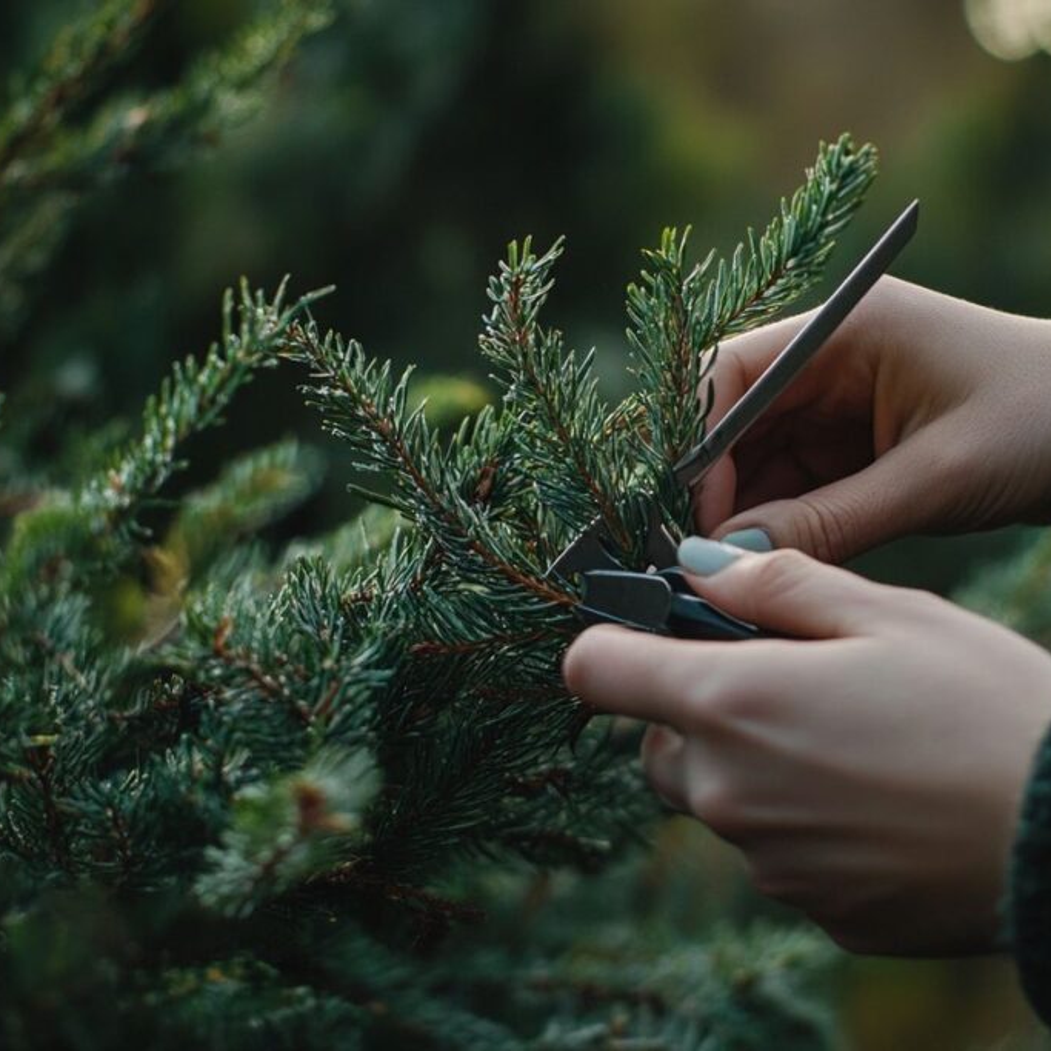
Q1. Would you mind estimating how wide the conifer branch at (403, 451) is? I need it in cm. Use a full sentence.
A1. Width-wise, the conifer branch at (403, 451) comes in at 2.6 cm.

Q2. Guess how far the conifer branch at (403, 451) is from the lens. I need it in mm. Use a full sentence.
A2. The camera is separated from the conifer branch at (403, 451) by 384 mm.

